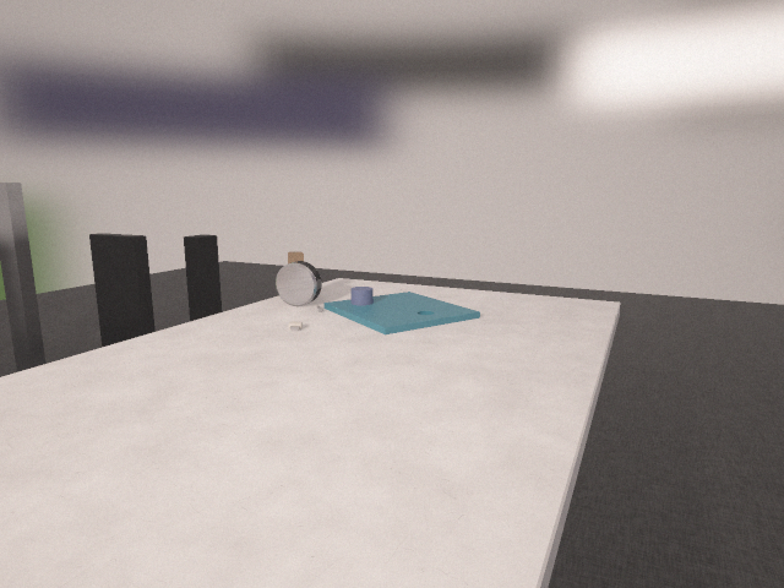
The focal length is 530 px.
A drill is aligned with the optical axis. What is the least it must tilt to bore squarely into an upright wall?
12°.
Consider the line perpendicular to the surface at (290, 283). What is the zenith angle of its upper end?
90°.
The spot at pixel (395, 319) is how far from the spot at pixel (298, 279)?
232 mm.
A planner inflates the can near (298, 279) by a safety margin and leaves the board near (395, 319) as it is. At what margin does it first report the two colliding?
23 mm.
